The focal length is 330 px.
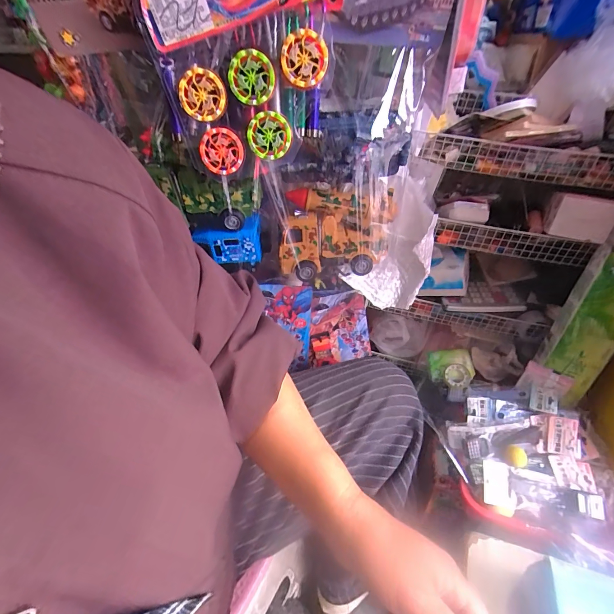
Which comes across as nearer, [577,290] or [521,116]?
[521,116]

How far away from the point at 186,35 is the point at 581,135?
1.664ft

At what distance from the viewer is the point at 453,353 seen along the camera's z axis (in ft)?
2.071

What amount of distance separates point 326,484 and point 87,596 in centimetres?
15.9

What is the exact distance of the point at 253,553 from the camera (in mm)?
351

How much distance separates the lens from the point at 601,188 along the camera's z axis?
0.476m

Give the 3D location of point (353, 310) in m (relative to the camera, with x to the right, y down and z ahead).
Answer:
(0.075, 0.005, 0.538)

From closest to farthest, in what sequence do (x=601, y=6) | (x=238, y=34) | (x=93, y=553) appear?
(x=93, y=553) → (x=238, y=34) → (x=601, y=6)

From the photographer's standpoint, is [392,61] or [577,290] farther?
[577,290]

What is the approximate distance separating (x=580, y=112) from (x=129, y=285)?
0.587 metres

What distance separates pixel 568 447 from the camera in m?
0.484

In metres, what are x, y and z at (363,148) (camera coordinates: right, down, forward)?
(0.061, -0.171, 0.359)

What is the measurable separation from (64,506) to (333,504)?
174 mm

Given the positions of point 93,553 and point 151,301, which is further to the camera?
point 151,301

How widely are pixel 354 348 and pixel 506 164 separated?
36.5cm

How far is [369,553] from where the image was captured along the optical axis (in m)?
0.220

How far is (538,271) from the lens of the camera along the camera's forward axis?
60.5 centimetres

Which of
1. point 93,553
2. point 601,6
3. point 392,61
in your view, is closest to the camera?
point 93,553

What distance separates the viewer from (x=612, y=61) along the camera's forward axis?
41.3cm

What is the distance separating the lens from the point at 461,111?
522mm

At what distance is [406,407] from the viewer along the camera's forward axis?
448 millimetres

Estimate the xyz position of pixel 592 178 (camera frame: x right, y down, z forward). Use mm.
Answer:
(403, -182, 470)

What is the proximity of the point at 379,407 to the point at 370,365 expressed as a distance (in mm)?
63
